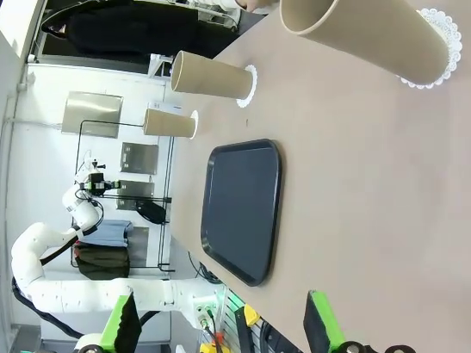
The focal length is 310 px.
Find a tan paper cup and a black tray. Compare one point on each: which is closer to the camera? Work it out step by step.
Tan paper cup: at (382, 31), depth ≈ 18.3 cm
Black tray: at (243, 177), depth ≈ 62.9 cm
Compare the depths: 18.3 < 62.9
Closer to the camera: tan paper cup
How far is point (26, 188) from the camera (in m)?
3.722
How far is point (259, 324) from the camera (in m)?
0.807
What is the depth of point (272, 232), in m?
0.507
